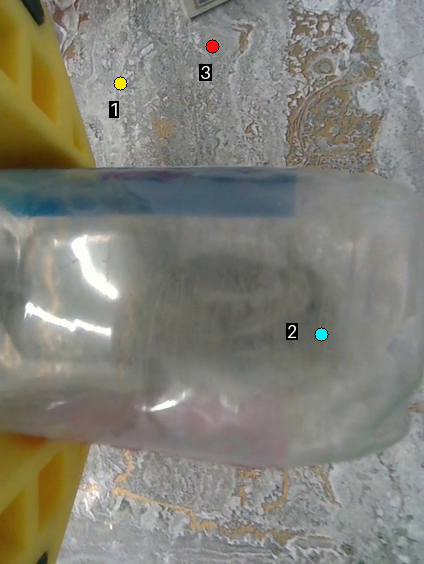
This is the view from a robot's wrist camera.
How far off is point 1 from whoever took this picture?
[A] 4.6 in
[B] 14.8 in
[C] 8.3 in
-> [A] 4.6 in
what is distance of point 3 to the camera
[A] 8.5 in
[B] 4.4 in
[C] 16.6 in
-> [B] 4.4 in
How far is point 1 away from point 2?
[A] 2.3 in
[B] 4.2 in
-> [B] 4.2 in
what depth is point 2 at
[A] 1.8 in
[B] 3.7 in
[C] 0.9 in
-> [B] 3.7 in
